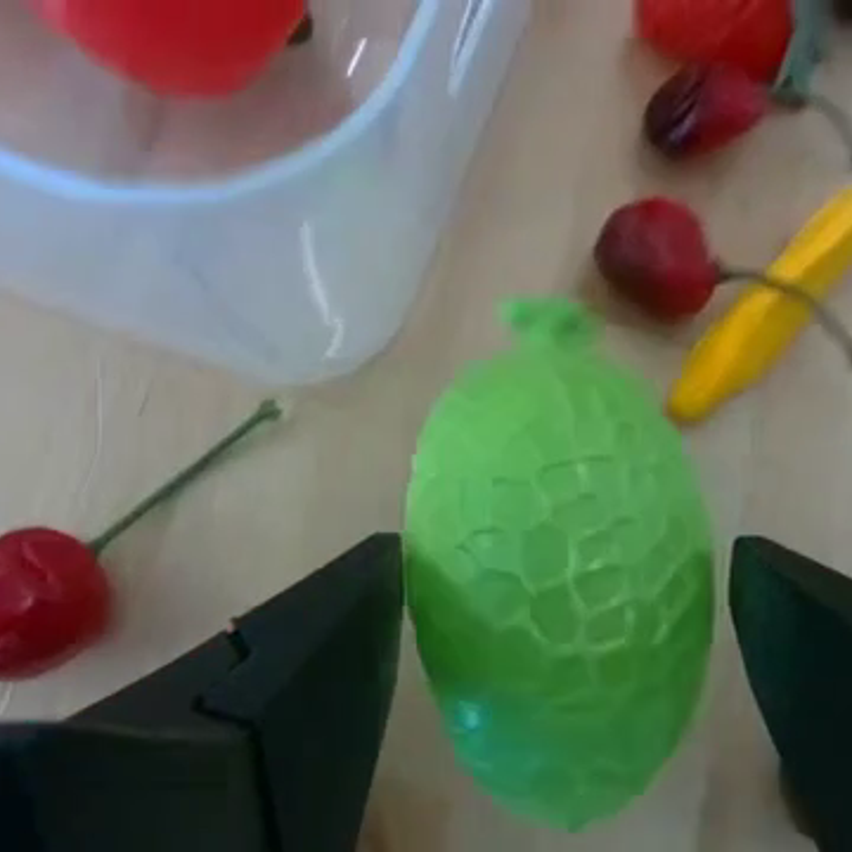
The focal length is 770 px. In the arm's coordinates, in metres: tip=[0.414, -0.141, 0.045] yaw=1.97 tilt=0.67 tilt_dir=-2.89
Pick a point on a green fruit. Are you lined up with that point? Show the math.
Green fruit: pixel (557, 543)
Spot straight below the gripper: (570, 569)
Error right in the image ≈ -0.004 m
Error up in the image ≈ 0.000 m
Image right, in the arm's axes = (cos(yaw), sin(yaw)) = (cos(1.97), sin(1.97)) = (-0.389, 0.921)
Image up, in the arm's axes = (-sin(yaw), cos(yaw)) = (-0.921, -0.389)
Move = error right × image right + error up × image up = -0.004 × (-0.389, 0.921) + 0.000 × (-0.921, -0.389) = (0.002, -0.004) m
Goal = tip + move = (0.414, -0.141) + (0.002, -0.004) = (0.416, -0.145) m
Length of the move = √(0.002² + (-0.004)²) = 0.004 m
Lined up (within 0.02 m)? 0.004 < 0.02, so yes
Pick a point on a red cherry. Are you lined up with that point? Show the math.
Red cherry: pixel (22, 611)
Spot straight below the gripper: (570, 569)
Error right in the image ≈ -0.082 m
Error up in the image ≈ -0.006 m
Image right, in the arm's axes = (cos(yaw), sin(yaw)) = (cos(1.97), sin(1.97)) = (-0.389, 0.921)
Image up, in the arm's axes = (-sin(yaw), cos(yaw)) = (-0.921, -0.389)
Move = error right × image right + error up × image up = -0.082 × (-0.389, 0.921) + (-0.006) × (-0.921, -0.389) = (0.037, -0.073) m
Goal = tip + move = (0.414, -0.141) + (0.037, -0.073) = (0.451, -0.214) m
Length of the move = √(0.037² + (-0.073)²) = 0.082 m
Lined up (within 0.02 m)? 0.082 ≥ 0.02, so no
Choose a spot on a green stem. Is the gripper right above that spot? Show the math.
Green stem: pixel (268, 412)
Spot straight below the gripper: (570, 569)
Error right in the image ≈ -0.050 m
Error up in the image ≈ 0.033 m
Image right, in the arm's axes = (cos(yaw), sin(yaw)) = (cos(1.97), sin(1.97)) = (-0.389, 0.921)
Image up, in the arm's axes = (-sin(yaw), cos(yaw)) = (-0.921, -0.389)
Move = error right × image right + error up × image up = -0.050 × (-0.389, 0.921) + 0.033 × (-0.921, -0.389) = (-0.011, -0.059) m
Goal = tip + move = (0.414, -0.141) + (-0.011, -0.059) = (0.403, -0.200) m
Length of the move = √((-0.011)² + (-0.059)²) = 0.060 m
Lined up (within 0.02 m)? 0.060 ≥ 0.02, so no
